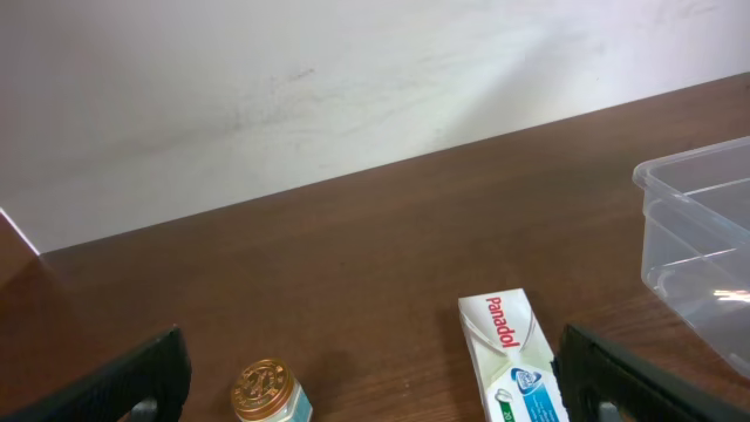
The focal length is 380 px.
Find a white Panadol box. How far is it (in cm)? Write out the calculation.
Pixel: (509, 347)
Edge pixels: (475, 370), (550, 350)
Apparent span = √((550 - 475)² + (370 - 350)²) = 78 px
Physical span ≈ 4.9 cm
Depth = focal length · physical span / apparent span = 380 · 4.9 / 78 = 23.9 cm
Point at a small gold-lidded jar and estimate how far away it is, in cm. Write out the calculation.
Pixel: (270, 399)
Edge pixels: (232, 390), (301, 390)
Apparent span = 301 - 232 = 69 px
Physical span ≈ 4.4 cm
Depth = focal length · physical span / apparent span = 380 · 4.4 / 69 = 24.2 cm
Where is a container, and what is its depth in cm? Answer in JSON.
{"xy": [694, 182], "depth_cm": 27.7}
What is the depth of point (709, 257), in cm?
22.7
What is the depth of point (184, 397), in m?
0.094
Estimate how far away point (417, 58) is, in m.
0.563
